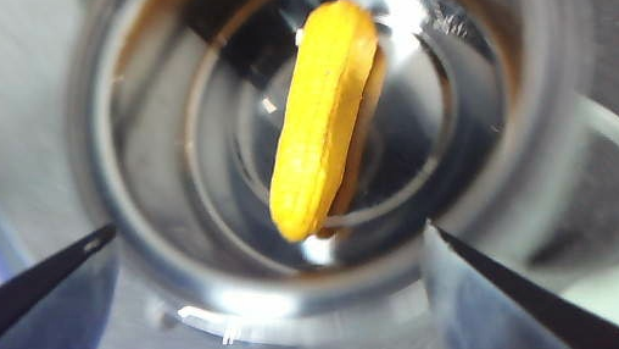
hmm, the corn near (333,65)... left of my hand or right?
Should be right.

Along the approach direction, how far must the gripper still advance to reach the corn near (333,65)?
Approx. 15.9 centimeters.

